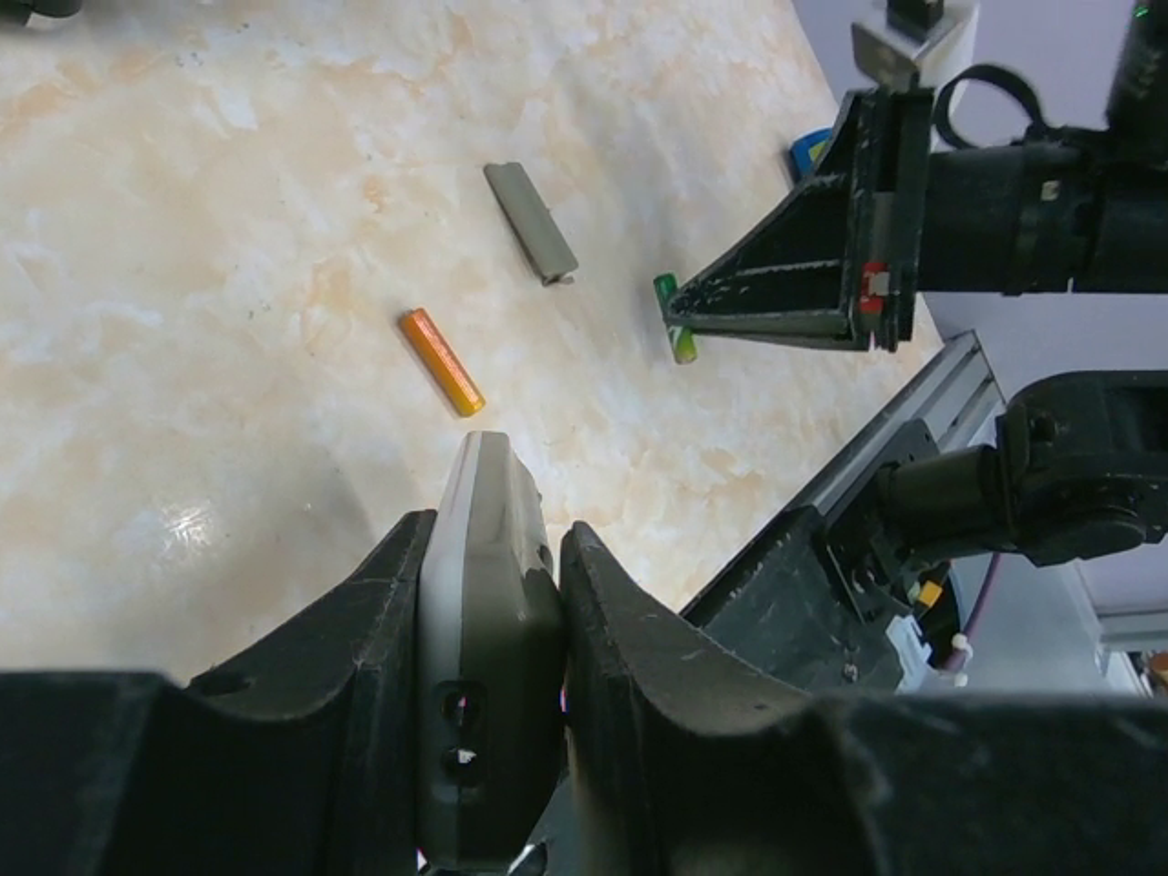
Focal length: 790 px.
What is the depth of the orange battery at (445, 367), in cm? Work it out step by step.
Actual size: about 4.3 cm
Edges: (408, 312), (475, 412)
Apparent size = sqrt((475 - 408)^2 + (412 - 312)^2) = 120 px
Distance from the camera = focal length * actual size / apparent size = 790 * 4.3 / 120 = 28.3 cm
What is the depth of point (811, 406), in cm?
47.6
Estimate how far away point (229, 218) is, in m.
0.254
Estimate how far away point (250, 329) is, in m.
0.248
